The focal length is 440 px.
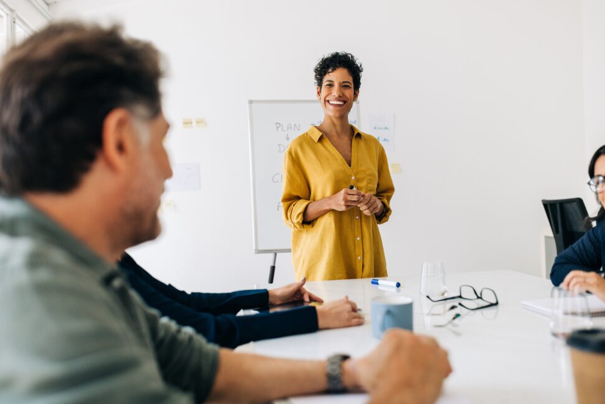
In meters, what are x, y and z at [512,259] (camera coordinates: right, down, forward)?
(1.85, 0.50, 3.88)

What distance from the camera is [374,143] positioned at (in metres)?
2.22

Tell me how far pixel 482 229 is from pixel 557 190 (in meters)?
0.78

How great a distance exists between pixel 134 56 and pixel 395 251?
133 inches

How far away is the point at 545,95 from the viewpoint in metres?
3.92

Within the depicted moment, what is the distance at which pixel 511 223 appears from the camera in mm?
3883

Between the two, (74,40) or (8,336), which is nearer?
(8,336)

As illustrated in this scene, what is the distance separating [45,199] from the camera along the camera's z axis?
1.67 feet

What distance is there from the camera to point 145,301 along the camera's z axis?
3.62 ft

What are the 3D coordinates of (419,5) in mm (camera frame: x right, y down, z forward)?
(1018, -1712, 3821)

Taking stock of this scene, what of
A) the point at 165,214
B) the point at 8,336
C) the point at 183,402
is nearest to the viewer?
the point at 8,336

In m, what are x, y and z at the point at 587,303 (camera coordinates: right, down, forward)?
(0.60, 0.21, 0.93)

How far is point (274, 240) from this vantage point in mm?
3311

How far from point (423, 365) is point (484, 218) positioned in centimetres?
344

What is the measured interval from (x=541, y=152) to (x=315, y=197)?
2.80 metres

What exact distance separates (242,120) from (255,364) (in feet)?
10.2

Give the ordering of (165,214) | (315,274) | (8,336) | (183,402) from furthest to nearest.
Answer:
(165,214)
(315,274)
(183,402)
(8,336)

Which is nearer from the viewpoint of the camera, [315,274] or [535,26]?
[315,274]

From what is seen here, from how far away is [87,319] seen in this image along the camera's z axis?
0.42m

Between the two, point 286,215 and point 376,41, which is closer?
point 286,215

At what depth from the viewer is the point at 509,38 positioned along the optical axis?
3890 mm

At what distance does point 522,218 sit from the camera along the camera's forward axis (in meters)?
3.90

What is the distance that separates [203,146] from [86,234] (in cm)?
329
